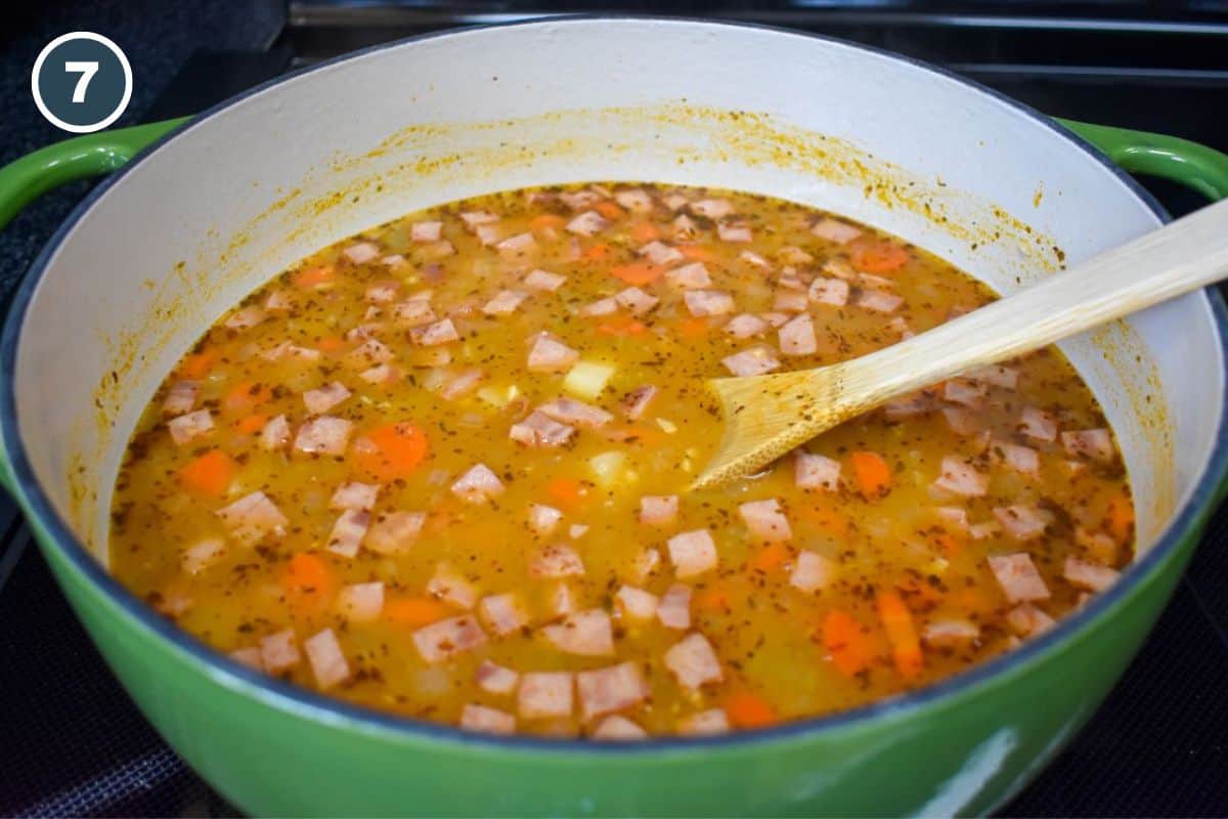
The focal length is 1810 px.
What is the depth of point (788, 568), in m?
0.452
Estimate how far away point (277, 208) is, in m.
0.550
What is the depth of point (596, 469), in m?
0.477
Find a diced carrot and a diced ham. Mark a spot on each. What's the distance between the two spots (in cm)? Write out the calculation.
Diced carrot: pixel (901, 634), depth ~ 43.8 cm
Diced ham: pixel (576, 413), depth ~ 49.3 cm
Difference across the image ~ 9.6 cm
Depth difference = 49.3 - 43.8 = 5.5 cm
Distance = sqrt(difference across the image**2 + depth difference**2) = sqrt(9.6**2 + 5.5**2) = 11.1 cm
